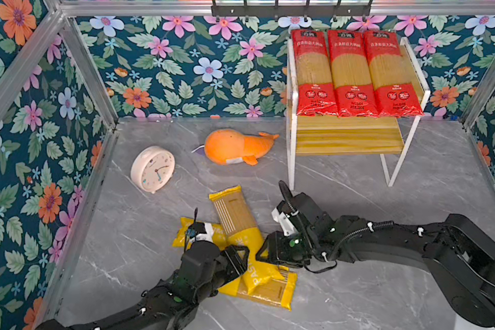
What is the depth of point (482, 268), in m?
0.515
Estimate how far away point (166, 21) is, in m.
0.997
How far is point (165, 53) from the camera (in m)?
1.077
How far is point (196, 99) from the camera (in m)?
1.208
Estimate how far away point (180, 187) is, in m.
1.072
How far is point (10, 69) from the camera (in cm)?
78.8
